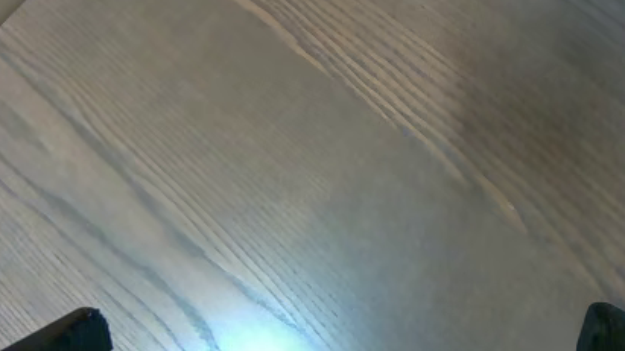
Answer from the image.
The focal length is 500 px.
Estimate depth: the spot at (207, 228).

17.1 inches

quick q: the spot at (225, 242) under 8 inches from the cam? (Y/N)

N

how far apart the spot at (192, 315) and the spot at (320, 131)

7.5 inches

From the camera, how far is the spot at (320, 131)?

17.3 inches

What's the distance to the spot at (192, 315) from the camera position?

16.6 inches

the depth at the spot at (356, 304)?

16.1 inches

